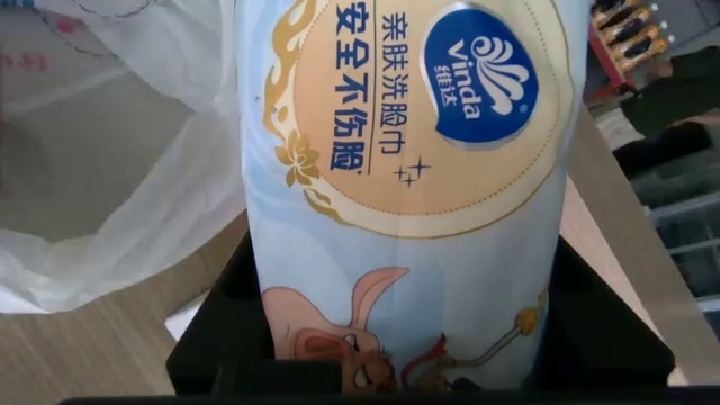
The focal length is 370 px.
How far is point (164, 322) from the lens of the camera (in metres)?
0.288

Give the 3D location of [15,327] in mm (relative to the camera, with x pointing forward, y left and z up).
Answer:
(232, 221, -82)

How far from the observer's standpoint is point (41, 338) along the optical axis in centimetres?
23.9

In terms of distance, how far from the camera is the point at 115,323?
269 millimetres

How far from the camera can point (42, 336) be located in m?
0.240

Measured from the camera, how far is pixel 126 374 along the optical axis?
0.263 m

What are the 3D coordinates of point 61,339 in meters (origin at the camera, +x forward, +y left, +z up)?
(0.246, 0.203, -0.095)

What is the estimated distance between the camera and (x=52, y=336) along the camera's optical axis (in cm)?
24.3

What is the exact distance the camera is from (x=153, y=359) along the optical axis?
27.7 centimetres

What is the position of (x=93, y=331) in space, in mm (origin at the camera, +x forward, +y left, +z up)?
(259, 190, -94)

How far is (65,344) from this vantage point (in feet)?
0.808

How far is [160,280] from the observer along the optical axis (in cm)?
29.8
